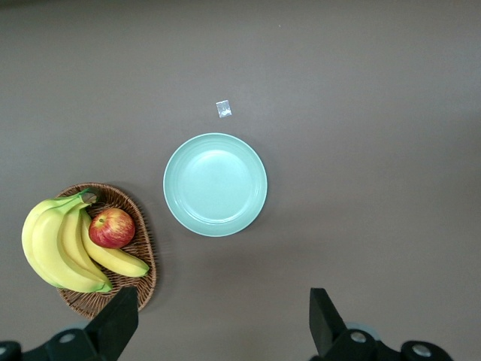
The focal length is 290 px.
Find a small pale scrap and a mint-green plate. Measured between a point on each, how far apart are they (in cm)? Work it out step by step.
Small pale scrap: at (222, 105), depth ≈ 56.2 cm
Mint-green plate: at (214, 176), depth ≈ 56.9 cm
Offset across the image ≈ 13.7 cm
Depth offset = 56.9 − 56.2 = 0.7 cm
Straight-line distance = √(offset across the image² + depth offset²) = √(13.7² + 0.7²) = 13.7 cm
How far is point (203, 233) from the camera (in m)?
0.566
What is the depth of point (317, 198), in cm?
57.7
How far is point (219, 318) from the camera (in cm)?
60.5
